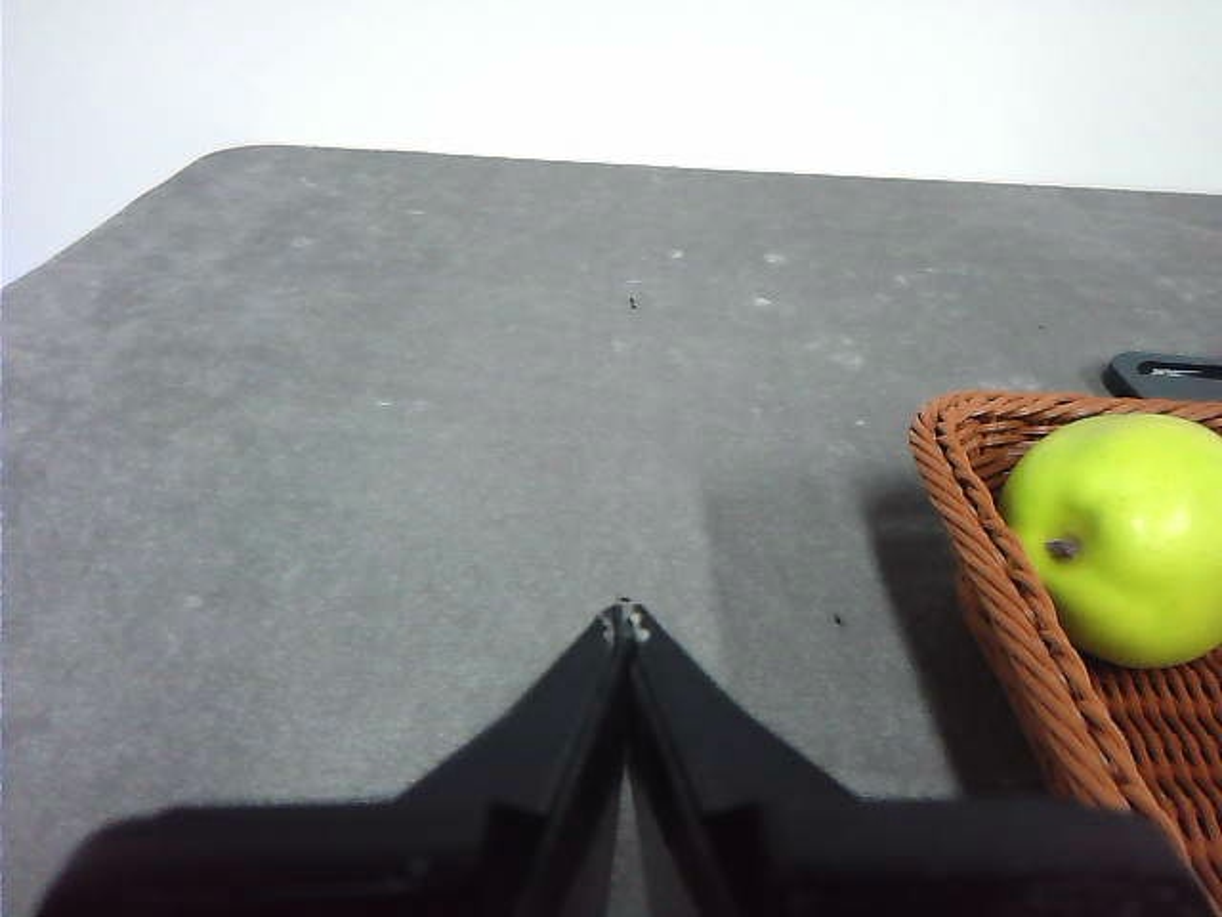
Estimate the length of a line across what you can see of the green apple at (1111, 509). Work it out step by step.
Real span ≈ 7.0 cm
Edge pixels: (1111, 415), (1111, 661)
Apparent span = 661 − 415 = 246 px
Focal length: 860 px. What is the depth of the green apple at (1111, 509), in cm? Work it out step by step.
Distance = focal length × real span / apparent span = 860 × 7.0 / 246 = 24.5 cm
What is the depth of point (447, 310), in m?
0.479
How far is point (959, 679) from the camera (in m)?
0.276
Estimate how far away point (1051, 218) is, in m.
0.662
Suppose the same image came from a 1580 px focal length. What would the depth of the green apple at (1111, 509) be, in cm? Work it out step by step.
Distance = focal length × real span / apparent span = 1580 × 7.0 / 246 = 45.0 cm
